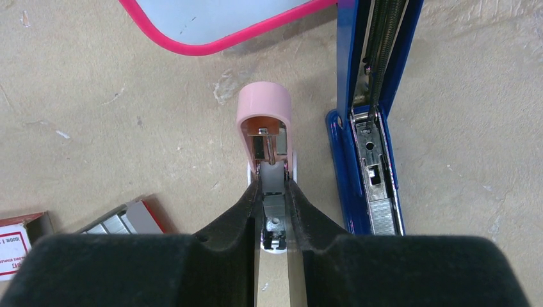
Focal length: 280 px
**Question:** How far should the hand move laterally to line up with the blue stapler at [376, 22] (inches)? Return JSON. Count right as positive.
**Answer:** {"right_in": 1.4}

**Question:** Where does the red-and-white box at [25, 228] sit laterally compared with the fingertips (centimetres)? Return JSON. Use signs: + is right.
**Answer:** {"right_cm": -15.6}

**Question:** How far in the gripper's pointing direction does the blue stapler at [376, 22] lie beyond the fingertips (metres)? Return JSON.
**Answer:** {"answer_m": 0.011}

